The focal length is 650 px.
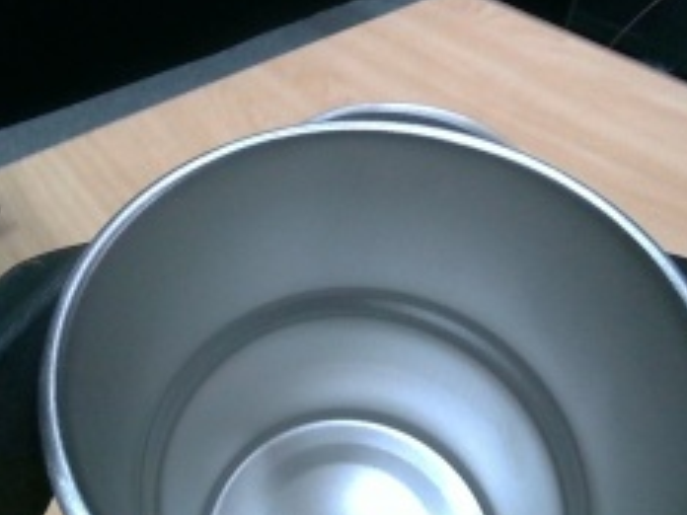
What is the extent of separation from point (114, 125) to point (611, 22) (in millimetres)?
1371

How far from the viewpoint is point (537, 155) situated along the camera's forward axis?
39.7 centimetres

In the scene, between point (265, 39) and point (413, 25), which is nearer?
point (413, 25)

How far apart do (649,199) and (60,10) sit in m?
1.056

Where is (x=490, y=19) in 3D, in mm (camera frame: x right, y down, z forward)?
(116, -191, 523)

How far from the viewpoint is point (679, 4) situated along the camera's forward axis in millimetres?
1414

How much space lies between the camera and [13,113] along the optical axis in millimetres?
1140

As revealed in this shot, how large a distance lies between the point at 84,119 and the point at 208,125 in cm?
94.5

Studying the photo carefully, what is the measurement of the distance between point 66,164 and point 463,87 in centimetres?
26.8

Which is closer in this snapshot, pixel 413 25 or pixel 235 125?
pixel 235 125

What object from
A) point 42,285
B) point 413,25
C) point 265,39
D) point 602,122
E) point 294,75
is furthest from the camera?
point 265,39

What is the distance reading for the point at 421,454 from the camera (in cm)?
10.9

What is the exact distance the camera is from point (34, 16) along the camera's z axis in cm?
106.3

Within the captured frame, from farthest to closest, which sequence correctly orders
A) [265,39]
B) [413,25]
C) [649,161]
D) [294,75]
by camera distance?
[265,39] → [413,25] → [294,75] → [649,161]

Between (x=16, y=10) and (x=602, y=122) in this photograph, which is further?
(x=16, y=10)

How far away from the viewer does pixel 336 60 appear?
1.559 ft

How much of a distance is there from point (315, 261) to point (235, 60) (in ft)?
4.451

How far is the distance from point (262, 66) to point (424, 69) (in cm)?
11.8

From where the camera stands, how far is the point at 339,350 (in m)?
0.106

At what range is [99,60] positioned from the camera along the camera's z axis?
1.188m

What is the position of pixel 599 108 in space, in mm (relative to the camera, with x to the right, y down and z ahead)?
(166, -98, 433)

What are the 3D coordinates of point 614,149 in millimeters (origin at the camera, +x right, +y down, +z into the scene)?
(163, -66, 402)

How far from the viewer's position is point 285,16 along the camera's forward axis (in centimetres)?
139.3
